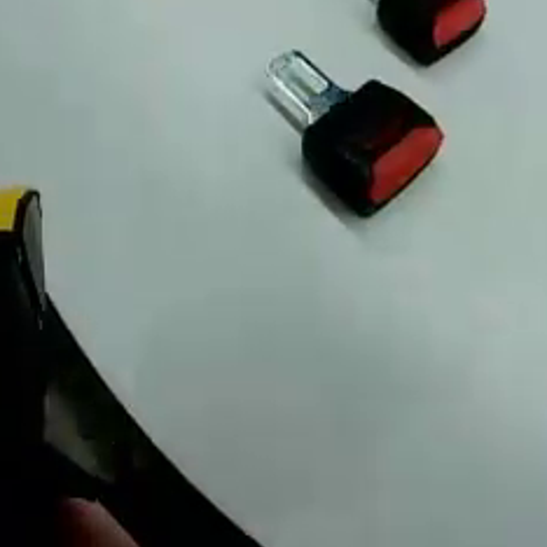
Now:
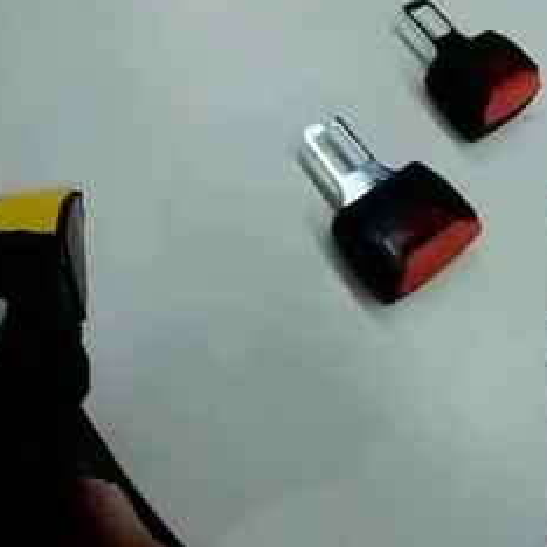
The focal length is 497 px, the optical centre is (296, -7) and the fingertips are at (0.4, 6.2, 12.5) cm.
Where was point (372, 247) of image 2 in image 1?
[341, 162]
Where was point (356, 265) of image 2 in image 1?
[327, 180]
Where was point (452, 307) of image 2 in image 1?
[423, 212]
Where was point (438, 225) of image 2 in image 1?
[400, 133]
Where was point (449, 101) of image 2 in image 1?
[401, 31]
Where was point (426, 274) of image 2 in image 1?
[395, 184]
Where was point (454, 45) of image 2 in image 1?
out of view
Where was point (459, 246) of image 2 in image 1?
[424, 157]
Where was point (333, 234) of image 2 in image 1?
[303, 155]
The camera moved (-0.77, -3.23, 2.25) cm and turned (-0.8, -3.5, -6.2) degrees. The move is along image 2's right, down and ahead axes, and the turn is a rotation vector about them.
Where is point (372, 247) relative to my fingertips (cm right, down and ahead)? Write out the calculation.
Same point in image 1: (341, 162)
Lens distortion: too large to triangulate
Estimated depth: about 17.8 cm
Right of the camera: about 3.0 cm
Down from the camera: about 10.1 cm
From the fingertips = (right, down, depth) - fingertips = (3.0, 10.1, 17.8) - (0.4, 6.2, 12.5) = (2.6, 3.9, 5.3) cm
If I closed now, would that point be between the fingertips? no
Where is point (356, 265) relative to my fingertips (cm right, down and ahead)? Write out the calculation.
Same point in image 1: (327, 180)
Lens distortion: too large to triangulate
Estimated depth: about 18.5 cm
Right of the camera: about 2.5 cm
Down from the camera: about 11.4 cm
From the fingertips = (right, down, depth) - fingertips = (2.5, 11.4, 18.5) - (0.4, 6.2, 12.5) = (2.1, 5.2, 6.0) cm
If I closed now, would that point be between the fingertips? no
